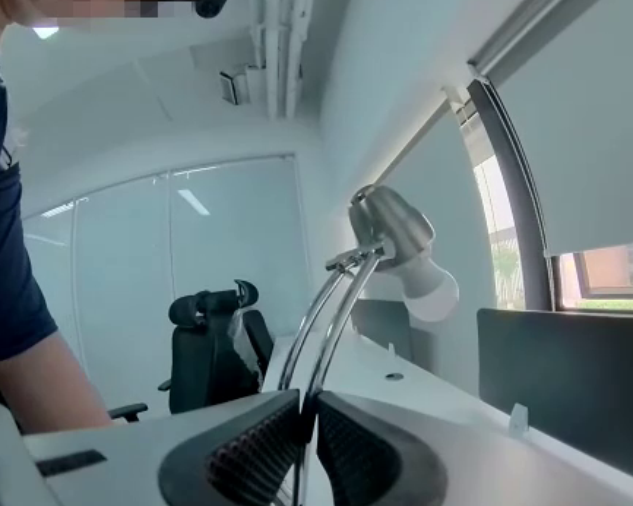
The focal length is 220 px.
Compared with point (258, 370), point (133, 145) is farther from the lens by 0.62 m.
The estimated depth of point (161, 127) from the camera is 1.91 m.
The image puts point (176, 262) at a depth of 1.72 m.
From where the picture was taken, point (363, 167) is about 1.28 m away.
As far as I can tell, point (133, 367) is 1.49 m from the camera.
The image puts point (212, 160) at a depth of 1.92 m.
